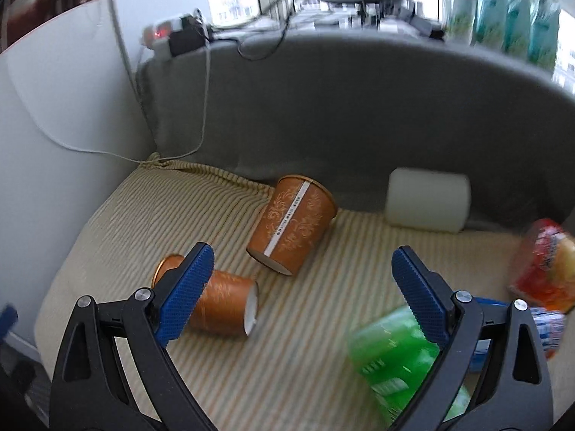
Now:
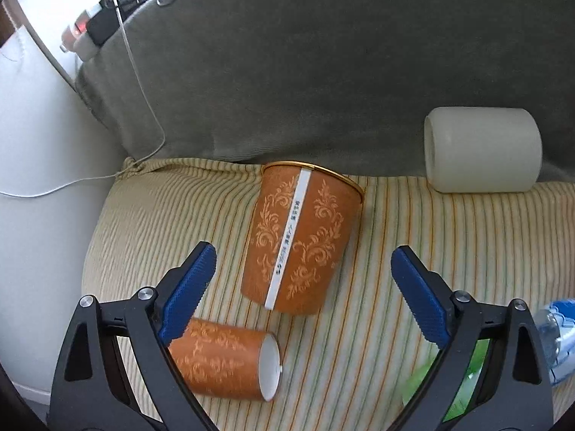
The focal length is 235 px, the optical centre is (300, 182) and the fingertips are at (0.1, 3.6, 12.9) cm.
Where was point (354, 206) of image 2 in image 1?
[330, 215]
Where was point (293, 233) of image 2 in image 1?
[292, 213]
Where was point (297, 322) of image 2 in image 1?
[279, 278]
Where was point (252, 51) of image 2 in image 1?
[288, 108]
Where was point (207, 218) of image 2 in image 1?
[221, 210]
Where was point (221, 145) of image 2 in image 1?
[243, 165]
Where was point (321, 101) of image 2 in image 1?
[323, 152]
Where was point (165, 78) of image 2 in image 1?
[220, 105]
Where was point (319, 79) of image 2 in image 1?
[326, 137]
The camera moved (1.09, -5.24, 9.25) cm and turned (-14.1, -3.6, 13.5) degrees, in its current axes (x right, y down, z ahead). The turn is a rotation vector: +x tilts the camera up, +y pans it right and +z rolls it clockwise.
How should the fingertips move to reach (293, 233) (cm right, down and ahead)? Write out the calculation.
In image 1: (292, 213)
Lens distortion: small
With the camera's turn undone = (292, 213) rotated by (14.1, 3.6, -13.5) degrees = (307, 155)
Shift in y = 155 - 233 = -78 px
Pixels from centre = 155 - 182 = -27 px
Depth = (focal length * move down - pixels from centre * move ahead) / shift = (235 * (-5.24) - (-27) * 9.25) / (-78) = (-1231.4 - (-249.75)) / (-78) = -981.65 / (-78) = 12.6 cm
Right of the camera = (x - centre x) * depth / focal length = (293 - 300) * 12.6 / 235 = -0.4 cm
Down from the camera = (y - centre y) * depth / focal length = (233 - 182) * 12.6 / 235 = 2.7 cm
From the fingertips = (right, down, depth) - fingertips = (-0.4, 2.7, 12.6) - (0.1, 3.6, 12.9) = (-0.5, -0.9, -0.3) cm
Would the fingertips close on that exact spot? yes
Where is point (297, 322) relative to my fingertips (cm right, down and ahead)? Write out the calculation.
In image 1: (279, 278)
Lens distortion: too large to triangulate
Depth: about 15.5 cm
Right of the camera: about -0.3 cm
Down from the camera: about 10.6 cm
From the fingertips = (right, down, depth) - fingertips = (-0.3, 10.6, 15.5) - (0.1, 3.6, 12.9) = (-0.4, 7.0, 2.6) cm
Would the fingertips close on that exact spot? no
